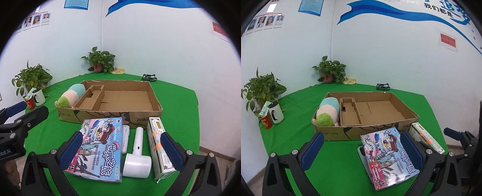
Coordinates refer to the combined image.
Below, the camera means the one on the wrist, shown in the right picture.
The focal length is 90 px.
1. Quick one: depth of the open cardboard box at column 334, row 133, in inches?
12.2 in
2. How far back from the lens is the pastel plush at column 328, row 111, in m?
0.328 m
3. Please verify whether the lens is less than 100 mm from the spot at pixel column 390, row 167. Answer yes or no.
No
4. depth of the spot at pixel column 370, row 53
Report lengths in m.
1.017 m
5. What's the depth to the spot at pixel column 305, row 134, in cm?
34.1 cm
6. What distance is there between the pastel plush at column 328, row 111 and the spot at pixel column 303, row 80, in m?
0.970 m
